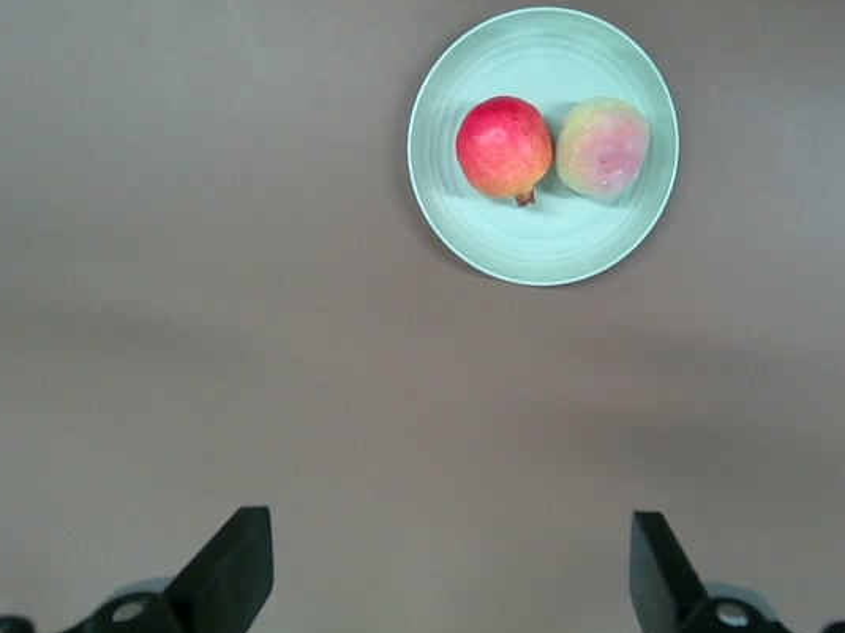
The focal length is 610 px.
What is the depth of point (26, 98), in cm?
51.8
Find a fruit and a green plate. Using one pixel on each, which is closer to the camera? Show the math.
Fruit: pixel (504, 142), depth: about 45.4 cm
Green plate: pixel (547, 56), depth: about 51.0 cm
Depths: 45.4 < 51.0
Closer to the camera: fruit
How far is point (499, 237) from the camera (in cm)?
53.9
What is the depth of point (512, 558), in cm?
60.1
